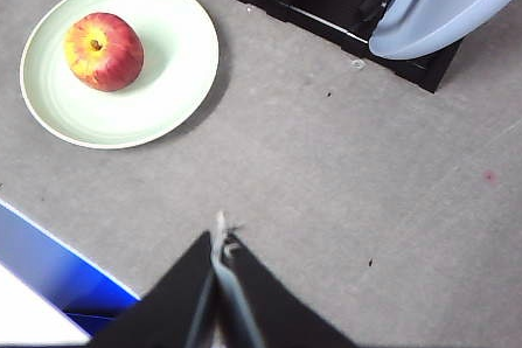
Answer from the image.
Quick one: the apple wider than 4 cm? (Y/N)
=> Y
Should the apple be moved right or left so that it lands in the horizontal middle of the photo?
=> right
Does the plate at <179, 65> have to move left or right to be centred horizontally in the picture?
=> right
